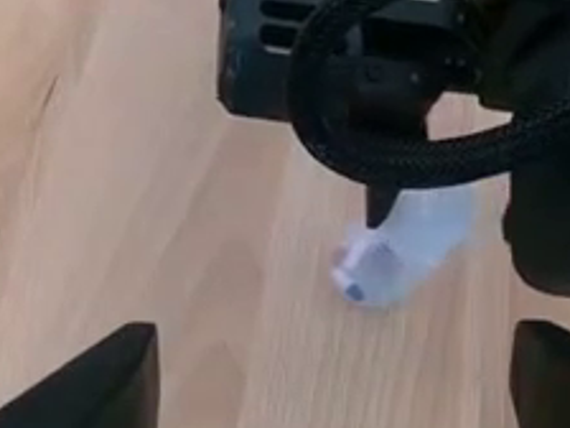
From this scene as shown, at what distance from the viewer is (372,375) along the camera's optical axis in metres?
0.32

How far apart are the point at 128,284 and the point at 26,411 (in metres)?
0.24

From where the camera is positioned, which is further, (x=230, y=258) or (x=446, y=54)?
(x=230, y=258)

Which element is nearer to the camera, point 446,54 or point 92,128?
point 446,54

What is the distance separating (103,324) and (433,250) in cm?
12.4

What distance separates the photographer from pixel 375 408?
31.0cm

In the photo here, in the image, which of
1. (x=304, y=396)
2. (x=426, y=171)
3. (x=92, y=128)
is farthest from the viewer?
(x=92, y=128)

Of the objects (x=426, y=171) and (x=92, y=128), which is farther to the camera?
(x=92, y=128)

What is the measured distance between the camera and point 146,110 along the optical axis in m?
0.35

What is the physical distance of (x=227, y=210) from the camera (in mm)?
339

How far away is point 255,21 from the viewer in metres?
0.19

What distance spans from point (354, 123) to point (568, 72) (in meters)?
0.05

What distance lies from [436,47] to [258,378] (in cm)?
14.8

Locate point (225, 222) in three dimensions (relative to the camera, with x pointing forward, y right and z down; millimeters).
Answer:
(336, -25, 4)

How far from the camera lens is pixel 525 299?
1.311 feet

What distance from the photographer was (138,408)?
0.294 ft

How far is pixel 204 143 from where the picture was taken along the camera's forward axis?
1.156 feet

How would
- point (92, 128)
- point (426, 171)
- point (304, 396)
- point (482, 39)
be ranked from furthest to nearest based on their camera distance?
point (92, 128), point (304, 396), point (482, 39), point (426, 171)

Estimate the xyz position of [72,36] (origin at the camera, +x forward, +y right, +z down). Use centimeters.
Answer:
(42.0, -10.9, -9.1)

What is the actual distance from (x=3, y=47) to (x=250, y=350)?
0.21m

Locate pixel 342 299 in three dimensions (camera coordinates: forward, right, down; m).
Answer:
(0.330, 0.023, 0.034)

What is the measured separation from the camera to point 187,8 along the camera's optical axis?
1.271 ft

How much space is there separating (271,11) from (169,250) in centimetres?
14.7
